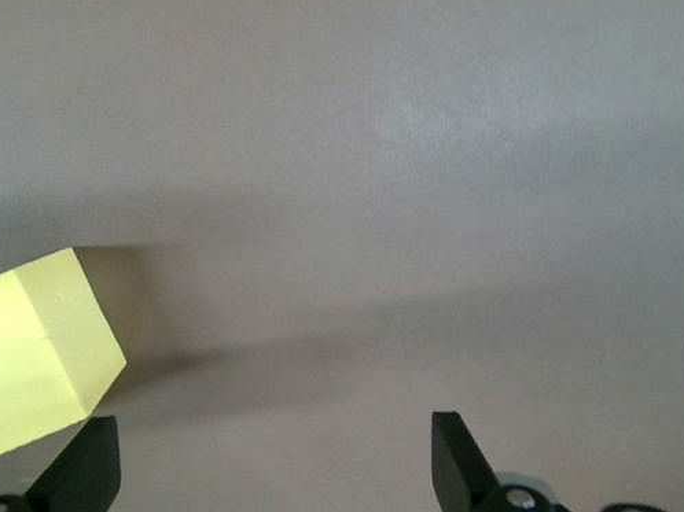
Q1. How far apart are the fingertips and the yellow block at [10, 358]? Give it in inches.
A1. About 4in

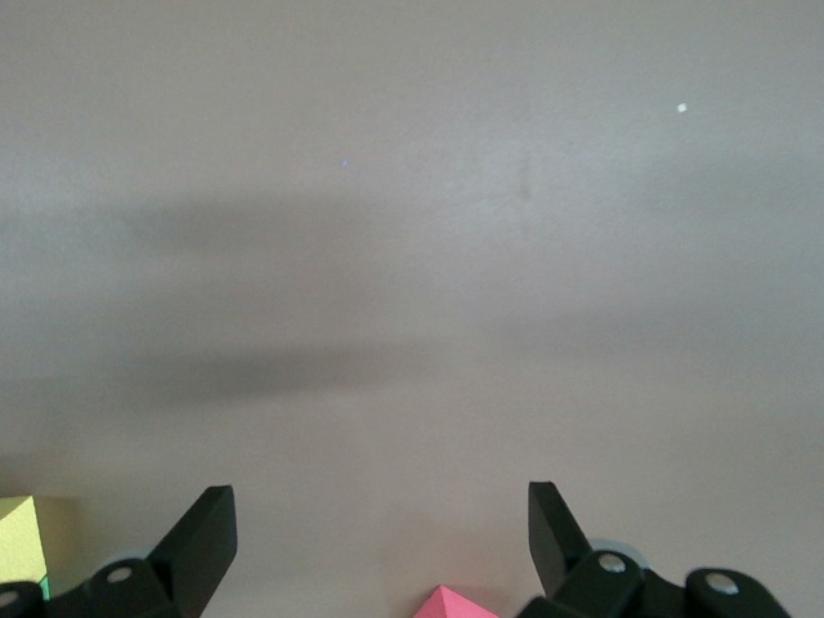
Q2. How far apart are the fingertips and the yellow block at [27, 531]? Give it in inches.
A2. About 12in

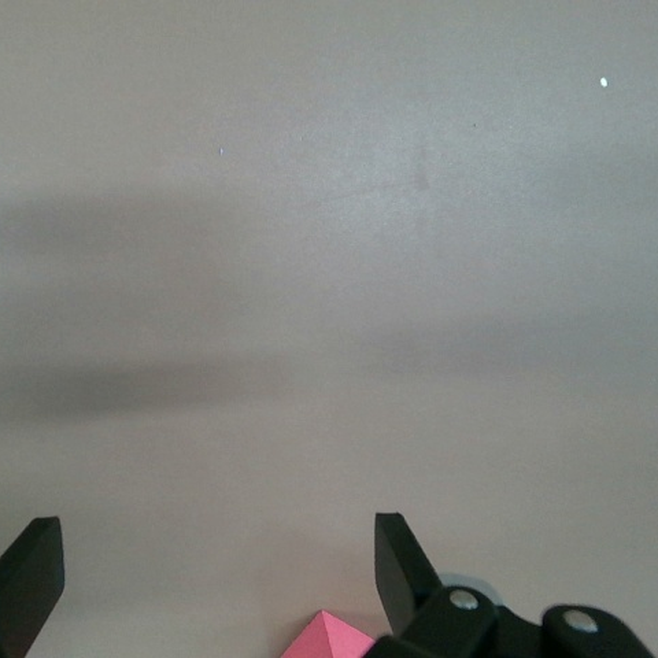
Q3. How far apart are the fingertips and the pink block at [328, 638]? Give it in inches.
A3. About 10in

